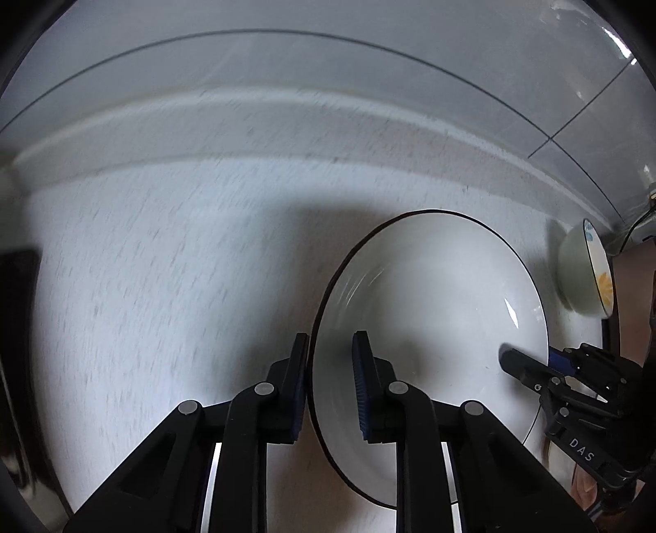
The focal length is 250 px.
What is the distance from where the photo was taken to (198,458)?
0.05 meters

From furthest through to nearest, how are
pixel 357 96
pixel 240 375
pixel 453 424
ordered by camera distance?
pixel 357 96
pixel 240 375
pixel 453 424

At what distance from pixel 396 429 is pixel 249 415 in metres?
0.04

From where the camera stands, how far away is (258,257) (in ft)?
0.48

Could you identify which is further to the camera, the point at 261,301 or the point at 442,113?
the point at 442,113

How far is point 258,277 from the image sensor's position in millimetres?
143

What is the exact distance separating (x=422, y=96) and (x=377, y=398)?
12.86 inches

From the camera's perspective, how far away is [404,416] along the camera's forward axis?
0.06 metres

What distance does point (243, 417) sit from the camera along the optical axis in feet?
0.20

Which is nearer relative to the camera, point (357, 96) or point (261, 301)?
point (261, 301)

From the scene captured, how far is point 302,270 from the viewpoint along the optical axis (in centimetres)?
15.0

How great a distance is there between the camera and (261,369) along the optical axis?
12.8 cm

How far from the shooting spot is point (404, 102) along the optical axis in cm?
24.1

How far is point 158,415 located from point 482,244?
0.23 m

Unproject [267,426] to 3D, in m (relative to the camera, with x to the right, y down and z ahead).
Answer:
(-0.018, 0.045, 0.065)

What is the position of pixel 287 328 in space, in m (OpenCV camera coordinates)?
(-0.023, 0.029, 0.138)

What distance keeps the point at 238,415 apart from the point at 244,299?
0.275ft
